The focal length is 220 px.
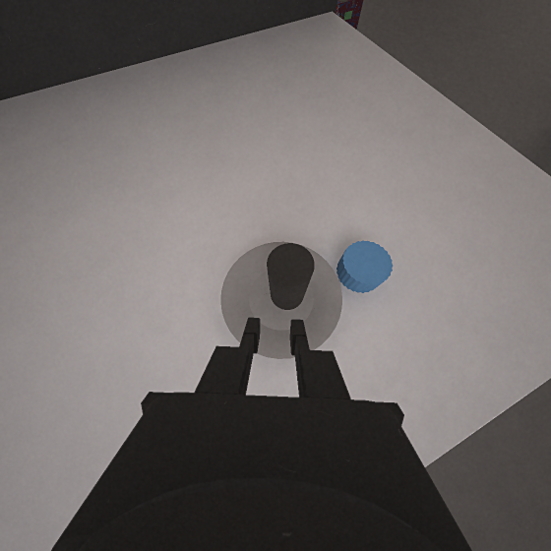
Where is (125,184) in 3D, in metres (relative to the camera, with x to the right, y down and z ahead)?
(-0.248, -0.151, 0.357)

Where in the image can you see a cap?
(364,267)

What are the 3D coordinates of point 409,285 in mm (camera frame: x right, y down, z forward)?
(177, 14, 284)

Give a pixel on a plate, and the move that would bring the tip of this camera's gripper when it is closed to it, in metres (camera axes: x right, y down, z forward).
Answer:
[275, 321], offset (0.001, 0.021, 0.120)

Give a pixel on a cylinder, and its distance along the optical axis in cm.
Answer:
(289, 275), 19.1 cm

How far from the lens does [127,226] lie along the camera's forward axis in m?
0.325

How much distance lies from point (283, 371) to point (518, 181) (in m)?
0.472

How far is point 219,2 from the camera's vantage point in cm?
47.3

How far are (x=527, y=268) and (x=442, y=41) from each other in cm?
266.3

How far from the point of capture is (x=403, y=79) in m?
0.456

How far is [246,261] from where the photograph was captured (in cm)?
28.4

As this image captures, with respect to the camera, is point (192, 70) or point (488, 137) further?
point (192, 70)

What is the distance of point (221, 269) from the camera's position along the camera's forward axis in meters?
0.297

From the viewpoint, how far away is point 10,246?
1.035 feet

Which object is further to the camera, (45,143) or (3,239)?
(45,143)

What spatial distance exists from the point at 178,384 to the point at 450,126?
60.8cm

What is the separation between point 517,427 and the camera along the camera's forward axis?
2.585 ft

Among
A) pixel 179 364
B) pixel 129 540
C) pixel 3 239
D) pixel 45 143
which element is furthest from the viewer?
pixel 45 143

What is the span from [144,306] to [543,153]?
7.221ft

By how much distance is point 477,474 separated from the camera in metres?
0.739
